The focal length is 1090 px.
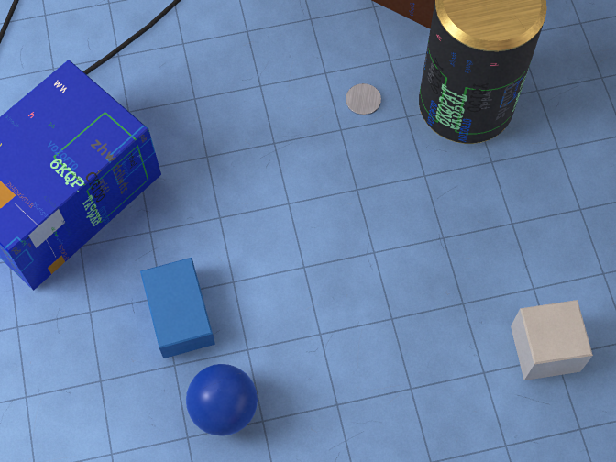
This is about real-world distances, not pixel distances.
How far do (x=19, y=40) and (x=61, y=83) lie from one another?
0.113m

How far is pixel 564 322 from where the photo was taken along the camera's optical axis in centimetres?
66.0

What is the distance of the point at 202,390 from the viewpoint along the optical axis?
63.9 centimetres

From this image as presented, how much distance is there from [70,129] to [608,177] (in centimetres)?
35.6

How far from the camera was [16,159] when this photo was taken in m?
0.674

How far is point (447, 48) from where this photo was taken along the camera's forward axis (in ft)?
2.165

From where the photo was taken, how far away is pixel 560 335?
2.155ft

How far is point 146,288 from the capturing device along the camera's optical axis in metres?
0.684

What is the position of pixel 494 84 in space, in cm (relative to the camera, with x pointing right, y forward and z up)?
(11.5, 67.7, 9.0)

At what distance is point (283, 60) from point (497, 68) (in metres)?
0.179

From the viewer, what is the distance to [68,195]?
26.11 inches

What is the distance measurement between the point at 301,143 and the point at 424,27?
0.129m

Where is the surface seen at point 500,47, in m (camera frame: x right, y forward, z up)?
(0.113, 0.641, 0.107)

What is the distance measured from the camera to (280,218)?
0.728 m

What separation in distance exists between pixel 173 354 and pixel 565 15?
0.372 meters

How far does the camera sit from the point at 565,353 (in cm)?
65.2

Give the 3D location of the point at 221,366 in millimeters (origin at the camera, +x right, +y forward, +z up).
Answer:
(-52, 651, -81)

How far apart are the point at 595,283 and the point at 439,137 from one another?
14.3 centimetres
